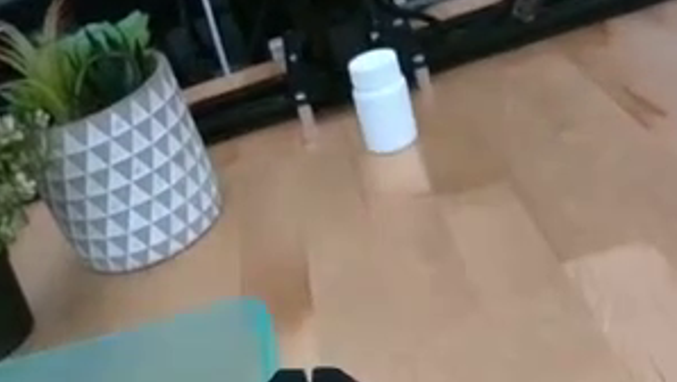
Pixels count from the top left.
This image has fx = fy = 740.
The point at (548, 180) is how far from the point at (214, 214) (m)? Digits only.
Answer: 0.24
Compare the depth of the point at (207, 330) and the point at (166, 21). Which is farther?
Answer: point at (166, 21)
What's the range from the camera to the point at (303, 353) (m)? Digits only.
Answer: 0.42
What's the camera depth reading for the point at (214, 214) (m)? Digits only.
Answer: 0.57
